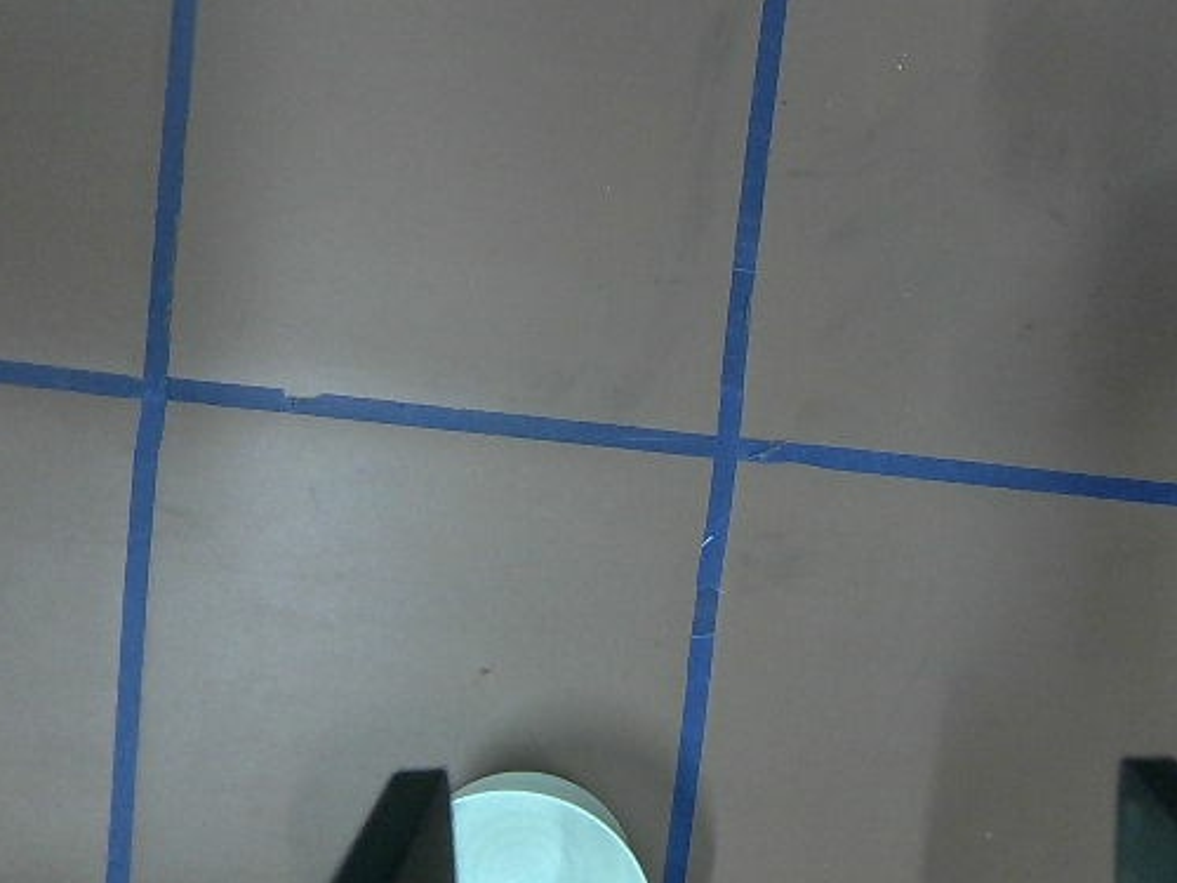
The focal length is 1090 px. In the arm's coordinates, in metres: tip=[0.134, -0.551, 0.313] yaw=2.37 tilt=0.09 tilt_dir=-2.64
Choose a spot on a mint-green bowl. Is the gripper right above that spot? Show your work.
Mint-green bowl: at (540, 877)
Where the gripper would land: (709, 509)
Error right in the image ≈ -0.079 m
Error up in the image ≈ -0.164 m
Image right, in the arm's axes = (cos(yaw), sin(yaw)) = (cos(2.37), sin(2.37)) = (-0.717, 0.697)
Image up, in the arm's axes = (-sin(yaw), cos(yaw)) = (-0.697, -0.717)
Move = error right × image right + error up × image up = -0.079 × (-0.717, 0.697) + (-0.164) × (-0.697, -0.717) = (0.171, 0.063) m
Target = tip + move = (0.134, -0.551) + (0.171, 0.063) = (0.305, -0.488) m
Length of the move = √(0.171² + 0.063²) = 0.182 m
Lined up (within 0.02 m)? 0.182 ≥ 0.02, so no
